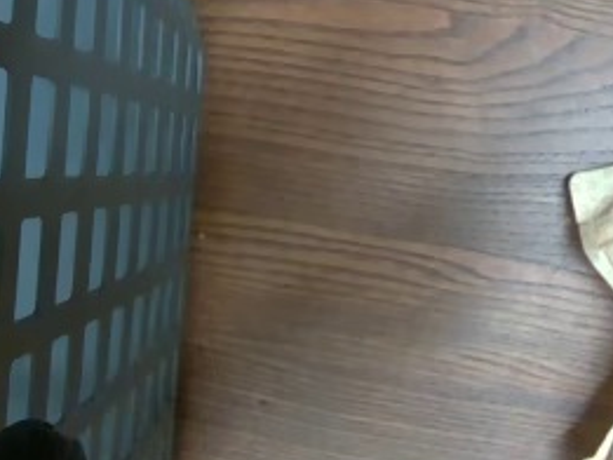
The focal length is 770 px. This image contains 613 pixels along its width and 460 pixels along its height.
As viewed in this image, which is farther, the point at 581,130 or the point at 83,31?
the point at 581,130

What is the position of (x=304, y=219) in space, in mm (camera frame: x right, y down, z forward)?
(0, -6, 414)

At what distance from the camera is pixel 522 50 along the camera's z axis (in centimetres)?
38.8

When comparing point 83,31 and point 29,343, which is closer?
point 29,343

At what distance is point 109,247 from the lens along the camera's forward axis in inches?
10.35

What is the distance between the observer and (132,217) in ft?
0.954

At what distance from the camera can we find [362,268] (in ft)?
1.346

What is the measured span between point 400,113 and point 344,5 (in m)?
0.065

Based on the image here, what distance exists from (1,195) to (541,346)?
29.8cm

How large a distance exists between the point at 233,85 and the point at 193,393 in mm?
167

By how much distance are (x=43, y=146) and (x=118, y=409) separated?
0.131 m

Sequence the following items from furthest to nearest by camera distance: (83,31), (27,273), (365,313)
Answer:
(365,313), (83,31), (27,273)

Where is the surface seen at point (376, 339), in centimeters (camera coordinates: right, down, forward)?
(3.9, 5.8, 41.1)

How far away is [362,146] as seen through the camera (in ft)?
1.333

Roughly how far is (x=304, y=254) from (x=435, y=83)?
0.115m

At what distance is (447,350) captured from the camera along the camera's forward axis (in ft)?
1.328

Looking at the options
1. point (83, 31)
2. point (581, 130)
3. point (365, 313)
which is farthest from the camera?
point (365, 313)

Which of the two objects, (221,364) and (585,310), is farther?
(221,364)

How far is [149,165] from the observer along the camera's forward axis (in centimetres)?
30.8

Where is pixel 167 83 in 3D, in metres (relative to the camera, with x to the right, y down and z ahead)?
(-0.055, -0.060, 0.324)

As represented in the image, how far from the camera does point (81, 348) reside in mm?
245

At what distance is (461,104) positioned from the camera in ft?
1.297

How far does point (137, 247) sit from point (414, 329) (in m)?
0.166
